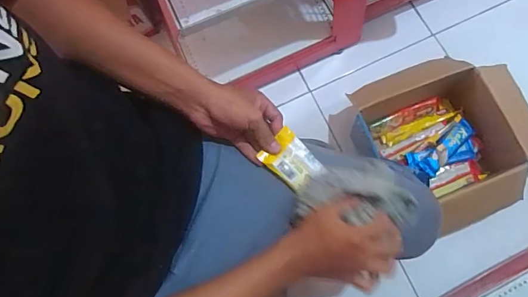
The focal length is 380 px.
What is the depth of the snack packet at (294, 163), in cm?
48.8
